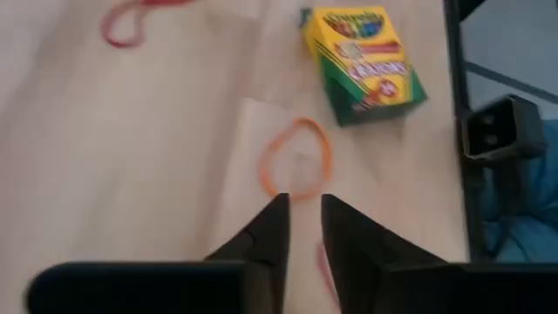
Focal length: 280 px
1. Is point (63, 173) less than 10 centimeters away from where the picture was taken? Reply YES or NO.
NO
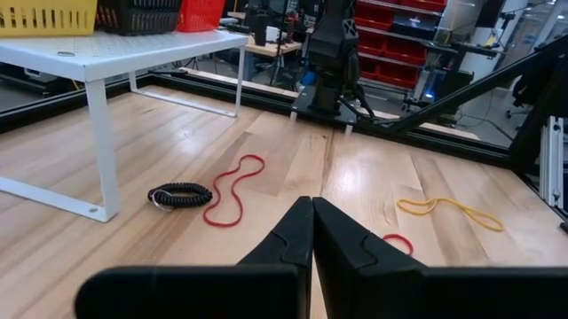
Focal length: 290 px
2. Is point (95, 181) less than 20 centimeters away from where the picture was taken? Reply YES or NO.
NO
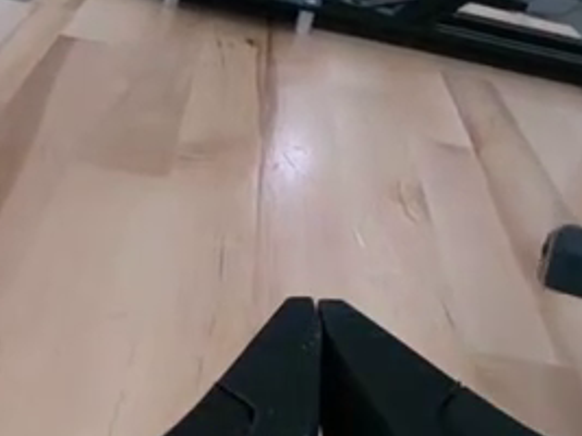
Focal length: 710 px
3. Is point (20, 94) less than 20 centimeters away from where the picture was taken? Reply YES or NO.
NO
